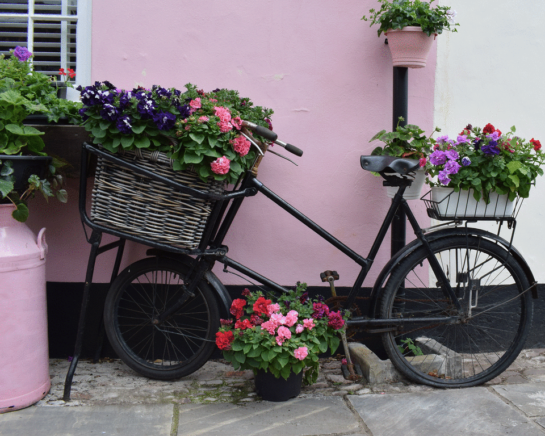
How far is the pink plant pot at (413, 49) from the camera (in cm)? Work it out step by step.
Opposite edges: (385, 34), (435, 34)
Actual span ≈ 30.5 cm
Span in the image = 435 - 385 = 50 px
Focal length ≈ 510 px
Distance from the camera = focal length * actual span / span in the image = 510 * 30.5 / 50 = 311.1 cm
